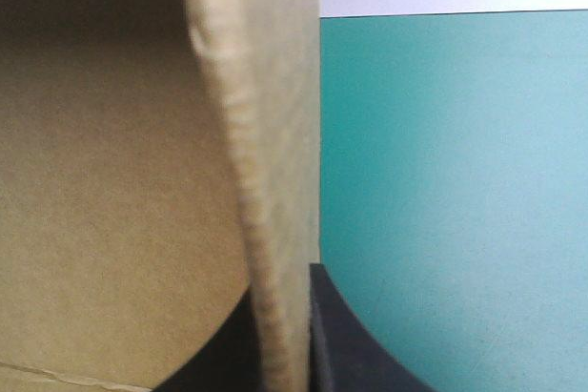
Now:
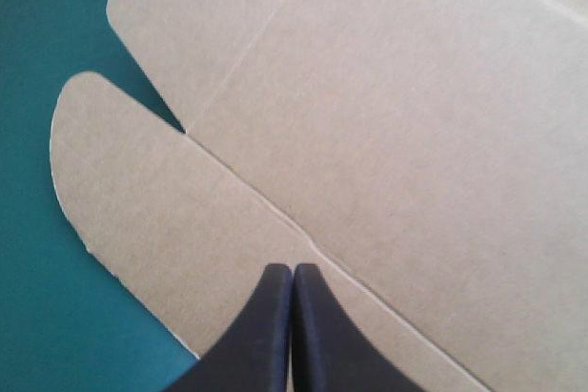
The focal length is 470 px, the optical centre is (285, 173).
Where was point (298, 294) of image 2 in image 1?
on the gripper
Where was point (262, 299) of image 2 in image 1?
on the gripper
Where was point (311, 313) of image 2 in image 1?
on the gripper
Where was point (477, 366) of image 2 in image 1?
out of view
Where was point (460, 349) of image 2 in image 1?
out of view
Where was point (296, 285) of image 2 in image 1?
on the gripper
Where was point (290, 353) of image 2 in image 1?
on the gripper
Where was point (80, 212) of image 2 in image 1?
out of view
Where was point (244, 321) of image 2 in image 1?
on the gripper
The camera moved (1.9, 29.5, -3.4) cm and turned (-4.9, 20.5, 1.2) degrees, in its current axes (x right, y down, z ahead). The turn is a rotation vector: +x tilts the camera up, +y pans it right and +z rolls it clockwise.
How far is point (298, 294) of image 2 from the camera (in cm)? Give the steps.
Same point in image 1: it moves with the camera, so can't triangulate
Depth ≈ 10.0 cm
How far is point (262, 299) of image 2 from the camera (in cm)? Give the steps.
Same point in image 1: it moves with the camera, so can't triangulate
Depth ≈ 9.7 cm
